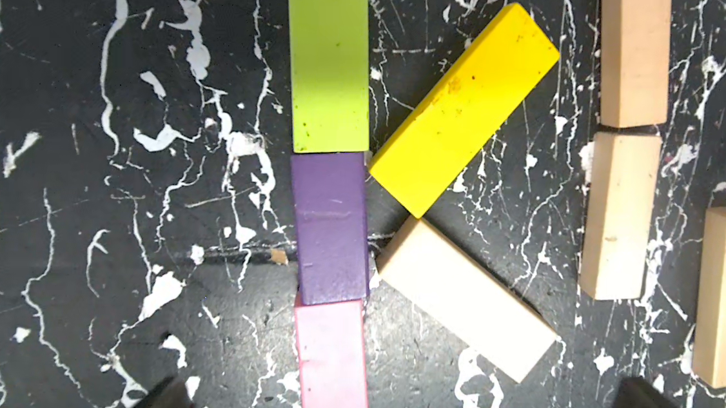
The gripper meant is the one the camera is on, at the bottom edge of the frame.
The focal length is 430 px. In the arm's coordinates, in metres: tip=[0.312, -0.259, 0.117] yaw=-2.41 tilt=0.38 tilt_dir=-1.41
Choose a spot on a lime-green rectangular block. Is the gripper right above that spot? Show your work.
Lime-green rectangular block: at (329, 11)
Where the gripper would land: (364, 252)
Error right in the image ≈ -0.013 m
Error up in the image ≈ 0.091 m
Image right, in the arm's axes = (cos(yaw), sin(yaw)) = (cos(-2.41), sin(-2.41)) = (-0.744, -0.668)
Image up, in the arm's axes = (-sin(yaw), cos(yaw)) = (0.668, -0.744)
Move = error right * image right + error up * image up = -0.013 * (-0.744, -0.668) + 0.091 * (0.668, -0.744) = (0.070, -0.059) m
New position = tip + move = (0.312, -0.259) + (0.070, -0.059) = (0.382, -0.318) m
Distance to move = sqrt(0.070^2 + (-0.059)^2) = 0.092 m
Lined up (within 0.02 m)? 0.092 >= 0.02, so no
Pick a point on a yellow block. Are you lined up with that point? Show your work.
Yellow block: at (509, 57)
Where the gripper would land: (364, 252)
Error right in the image ≈ 0.061 m
Error up in the image ≈ 0.076 m
Image right, in the arm's axes = (cos(yaw), sin(yaw)) = (cos(-2.41), sin(-2.41)) = (-0.744, -0.668)
Image up, in the arm's axes = (-sin(yaw), cos(yaw)) = (0.668, -0.744)
Move = error right * image right + error up * image up = 0.061 * (-0.744, -0.668) + 0.076 * (0.668, -0.744) = (0.005, -0.097) m
New position = tip + move = (0.312, -0.259) + (0.005, -0.097) = (0.317, -0.356) m
Distance to move = sqrt(0.005^2 + (-0.097)^2) = 0.097 m
Lined up (within 0.02 m)? 0.097 >= 0.02, so no
